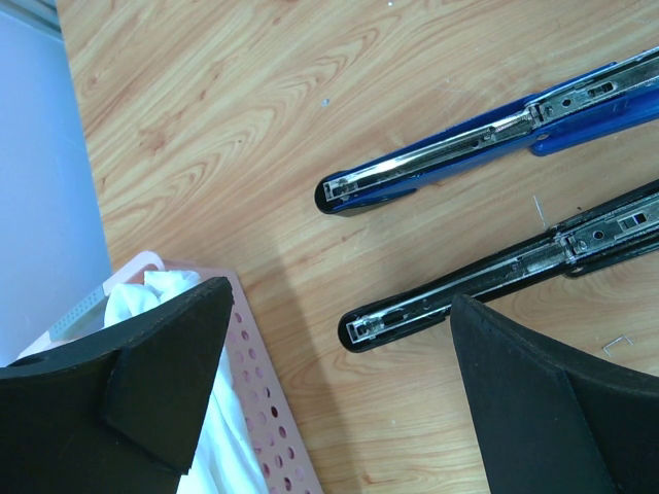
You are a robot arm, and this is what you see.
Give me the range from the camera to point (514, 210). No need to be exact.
Point (514, 210) sits about 10 inches away.
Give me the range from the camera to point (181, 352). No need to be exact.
Point (181, 352) sits about 4 inches away.
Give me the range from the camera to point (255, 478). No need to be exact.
Point (255, 478) sits about 9 inches away.
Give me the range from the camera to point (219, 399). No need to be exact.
Point (219, 399) sits about 9 inches away.
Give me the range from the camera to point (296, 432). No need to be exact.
Point (296, 432) sits about 12 inches away.
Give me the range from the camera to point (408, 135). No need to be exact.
Point (408, 135) sits about 11 inches away.
